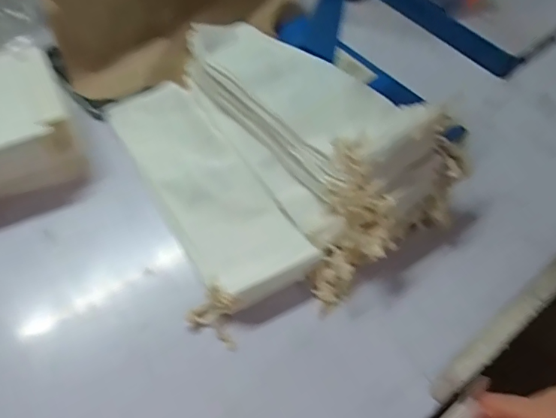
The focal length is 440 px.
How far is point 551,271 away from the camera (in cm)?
44.8

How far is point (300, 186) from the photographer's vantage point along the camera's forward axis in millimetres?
463

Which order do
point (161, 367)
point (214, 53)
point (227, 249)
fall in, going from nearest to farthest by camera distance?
1. point (161, 367)
2. point (227, 249)
3. point (214, 53)

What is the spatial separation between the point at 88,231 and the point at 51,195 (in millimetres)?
59

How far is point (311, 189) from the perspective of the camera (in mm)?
457

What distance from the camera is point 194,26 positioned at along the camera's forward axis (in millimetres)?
524

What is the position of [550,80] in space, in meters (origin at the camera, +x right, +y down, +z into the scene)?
(0.574, -0.270, 0.925)

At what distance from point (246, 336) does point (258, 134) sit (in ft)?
0.718

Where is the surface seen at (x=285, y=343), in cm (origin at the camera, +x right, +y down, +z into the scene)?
(0.7, 12.3, 40.2)

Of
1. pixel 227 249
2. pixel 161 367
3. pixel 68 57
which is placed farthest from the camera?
pixel 68 57

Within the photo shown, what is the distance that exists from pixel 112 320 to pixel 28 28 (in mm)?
392

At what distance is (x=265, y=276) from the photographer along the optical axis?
41.3 cm

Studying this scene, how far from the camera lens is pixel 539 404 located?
0.831 feet

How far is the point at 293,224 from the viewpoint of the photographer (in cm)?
45.3

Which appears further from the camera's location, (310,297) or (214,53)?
(214,53)

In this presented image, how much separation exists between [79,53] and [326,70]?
1.063 ft

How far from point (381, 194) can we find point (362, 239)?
0.148 ft

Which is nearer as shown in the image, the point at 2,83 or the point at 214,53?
the point at 214,53

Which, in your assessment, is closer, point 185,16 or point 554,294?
point 554,294

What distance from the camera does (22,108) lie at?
1.948ft

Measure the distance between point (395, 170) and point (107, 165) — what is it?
1.041 ft

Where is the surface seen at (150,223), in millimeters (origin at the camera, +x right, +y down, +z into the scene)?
(-134, 15, 462)

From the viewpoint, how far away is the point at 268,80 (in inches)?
18.76
